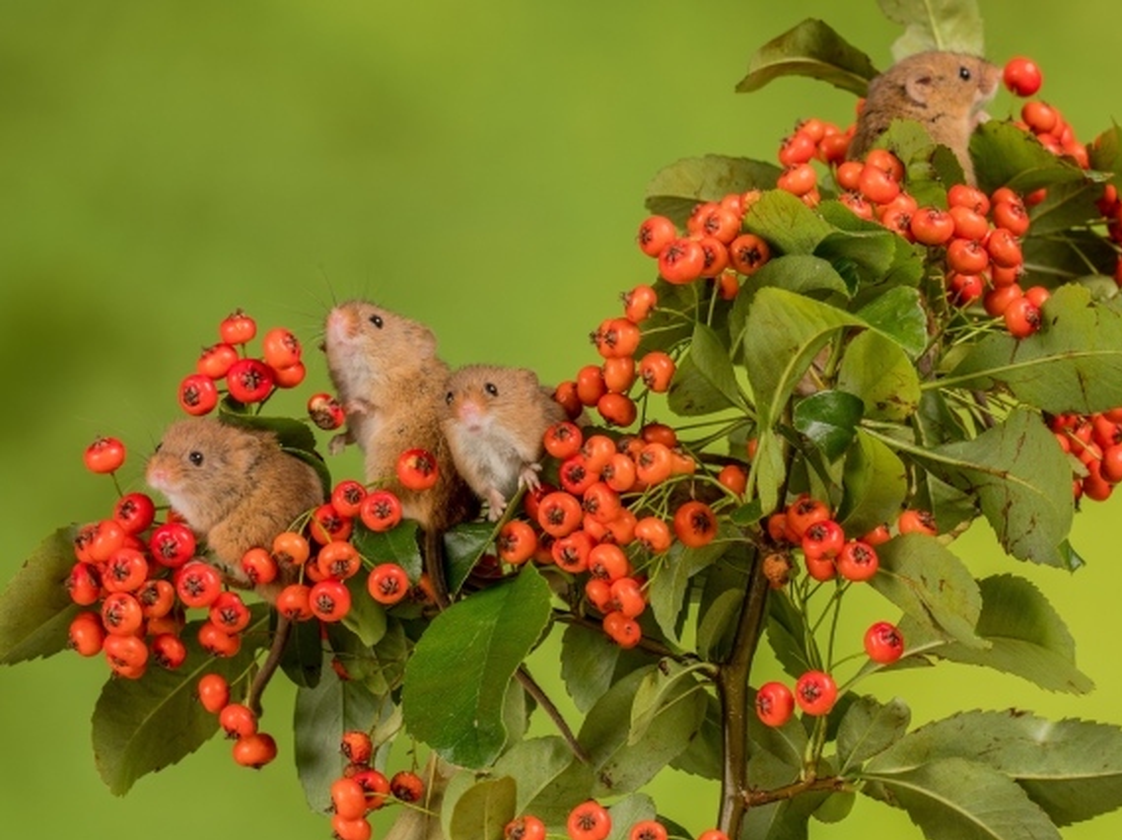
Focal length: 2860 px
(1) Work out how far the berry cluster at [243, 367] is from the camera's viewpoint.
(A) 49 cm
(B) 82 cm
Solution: (A)
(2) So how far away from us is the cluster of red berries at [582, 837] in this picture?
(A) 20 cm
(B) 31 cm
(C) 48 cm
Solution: (C)
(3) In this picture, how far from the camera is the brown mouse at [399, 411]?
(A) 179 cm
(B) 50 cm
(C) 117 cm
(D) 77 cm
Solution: (B)
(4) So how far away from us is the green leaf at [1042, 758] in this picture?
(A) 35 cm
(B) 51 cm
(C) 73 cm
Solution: (B)
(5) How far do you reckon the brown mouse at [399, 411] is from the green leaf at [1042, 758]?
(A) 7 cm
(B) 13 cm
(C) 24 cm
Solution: (B)
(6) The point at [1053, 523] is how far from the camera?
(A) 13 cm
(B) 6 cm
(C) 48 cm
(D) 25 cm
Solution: (C)
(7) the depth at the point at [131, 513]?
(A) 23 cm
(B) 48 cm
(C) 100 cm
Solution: (B)
